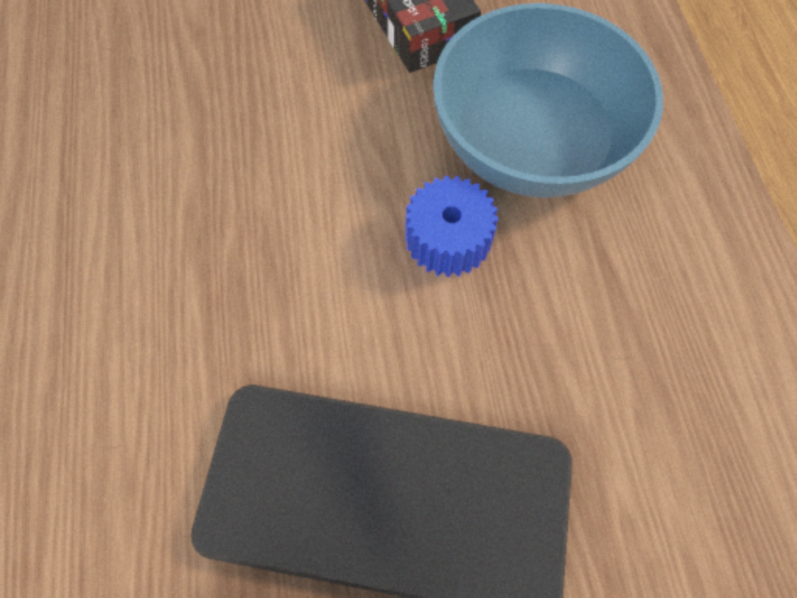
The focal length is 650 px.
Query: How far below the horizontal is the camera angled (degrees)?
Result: 66°.
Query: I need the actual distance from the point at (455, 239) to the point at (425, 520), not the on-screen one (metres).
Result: 0.126 m.
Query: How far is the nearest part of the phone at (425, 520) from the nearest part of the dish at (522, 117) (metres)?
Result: 0.115 m.
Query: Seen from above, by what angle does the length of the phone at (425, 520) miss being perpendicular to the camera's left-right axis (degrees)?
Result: 80°.
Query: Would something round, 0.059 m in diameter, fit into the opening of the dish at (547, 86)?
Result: Yes.
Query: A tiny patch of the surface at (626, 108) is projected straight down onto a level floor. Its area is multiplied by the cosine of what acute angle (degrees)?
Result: 62°.
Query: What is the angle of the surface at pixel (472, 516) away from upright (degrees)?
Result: 90°.
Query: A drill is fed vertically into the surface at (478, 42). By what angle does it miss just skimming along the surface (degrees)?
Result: 17°.
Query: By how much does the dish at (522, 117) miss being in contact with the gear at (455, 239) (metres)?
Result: 0.006 m.
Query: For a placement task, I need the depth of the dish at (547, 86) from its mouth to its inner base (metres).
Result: 0.032 m.
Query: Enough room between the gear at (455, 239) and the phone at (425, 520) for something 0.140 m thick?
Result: No.
